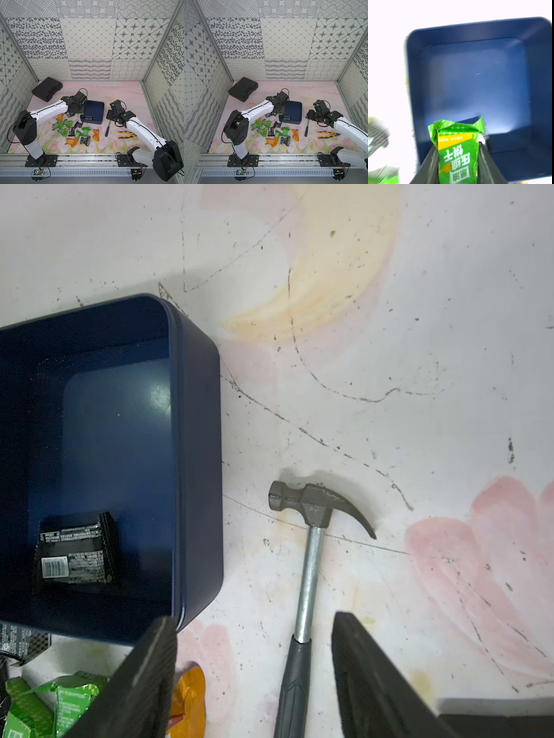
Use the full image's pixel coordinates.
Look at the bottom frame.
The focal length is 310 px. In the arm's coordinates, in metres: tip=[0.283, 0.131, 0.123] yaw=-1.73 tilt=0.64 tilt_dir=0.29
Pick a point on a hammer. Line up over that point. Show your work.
Hammer: pixel (312, 567)
Spot straight below the gripper: (303, 562)
Error right in the picture: about 0.005 m
Error up in the picture: about -0.002 m
Picture right, in the arm's axes = (cos(yaw), sin(yaw)) = (cos(-1.73), sin(-1.73)) = (-0.159, -0.987)
Picture up, in the arm's axes = (-sin(yaw), cos(yaw)) = (0.987, -0.159)
Move = error right * picture right + error up * picture up = 0.005 * (-0.159, -0.987) + (-0.002) * (0.987, -0.159) = (-0.003, -0.005) m
New position = tip + move = (0.283, 0.131) + (-0.003, -0.005) = (0.280, 0.126) m
Distance to move = sqrt((-0.003)^2 + (-0.005)^2) = 0.006 m
Lined up before moving (within 0.02 m)? 0.006 < 0.02, so yes
